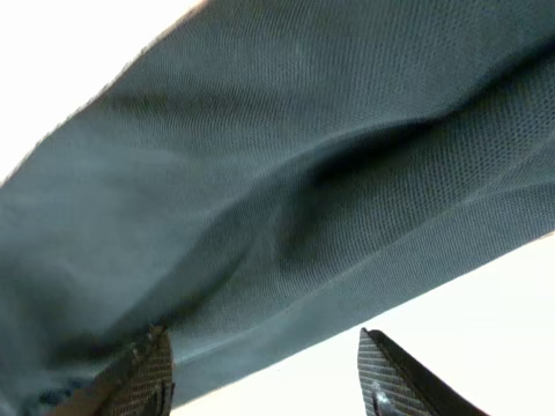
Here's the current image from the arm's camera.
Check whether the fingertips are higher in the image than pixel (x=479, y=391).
Yes.
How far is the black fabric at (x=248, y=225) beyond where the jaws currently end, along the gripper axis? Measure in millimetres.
Approx. 57 mm.
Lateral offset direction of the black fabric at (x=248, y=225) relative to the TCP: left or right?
Confirmed: left.
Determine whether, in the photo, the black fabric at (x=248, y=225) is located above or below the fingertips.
In the photo, the black fabric at (x=248, y=225) is above the fingertips.
